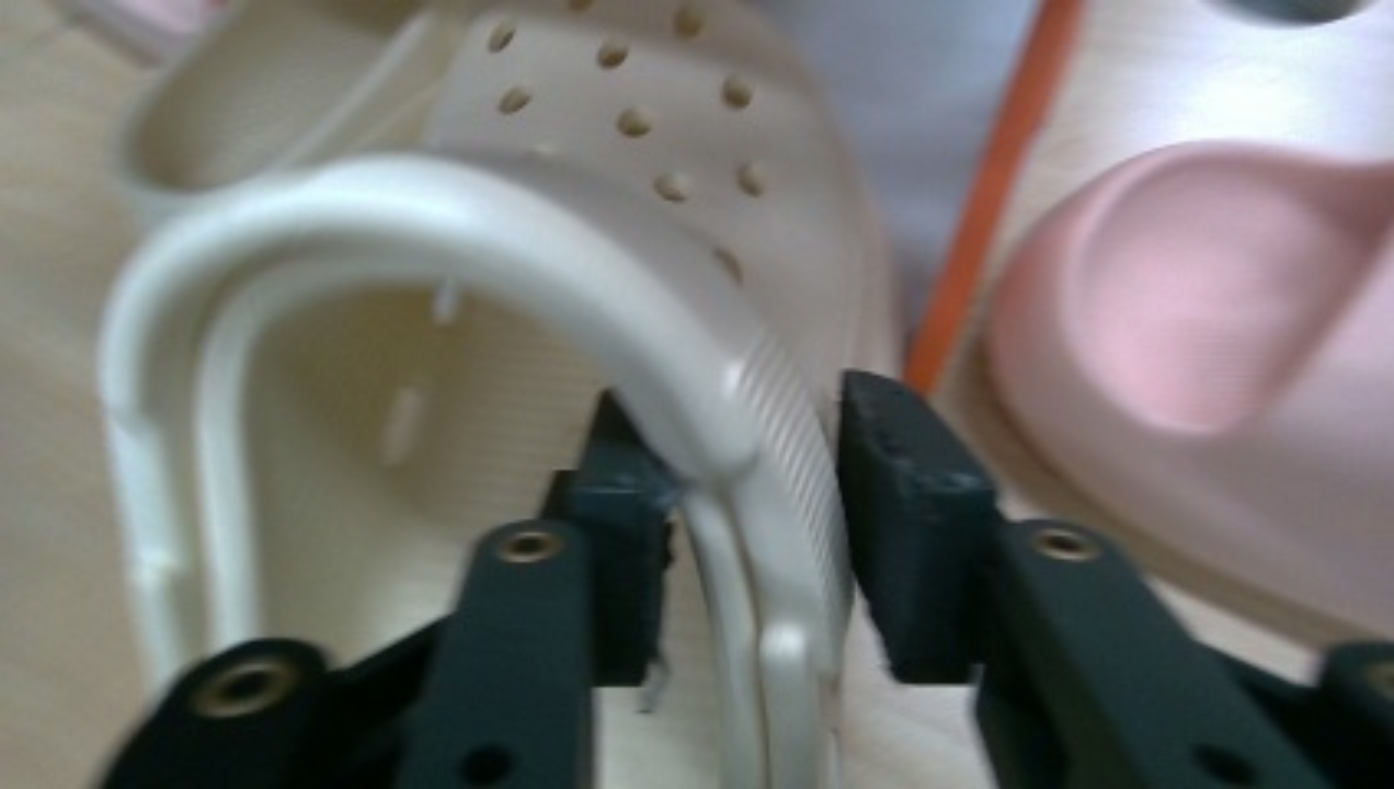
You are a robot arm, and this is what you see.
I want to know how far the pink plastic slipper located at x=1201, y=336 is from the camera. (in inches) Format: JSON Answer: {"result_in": 6}
